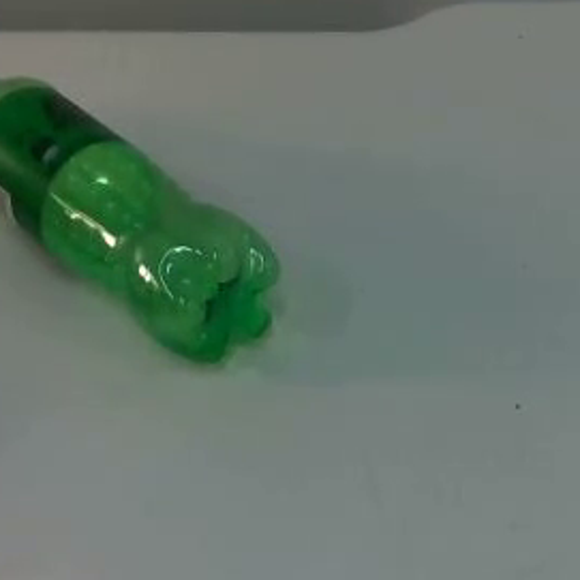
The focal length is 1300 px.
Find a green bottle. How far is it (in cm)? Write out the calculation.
Position in the image: (191, 268)
Opposite edges: (49, 249), (132, 146)
Apparent size = sqrt((132 - 49)^2 + (249 - 146)^2) = 132 px
Actual size: about 5.7 cm
Distance = focal length * actual size / apparent size = 1300 * 5.7 / 132 = 56.1 cm
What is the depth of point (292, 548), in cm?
49.1
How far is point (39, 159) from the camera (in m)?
0.559
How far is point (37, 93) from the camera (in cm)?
58.8
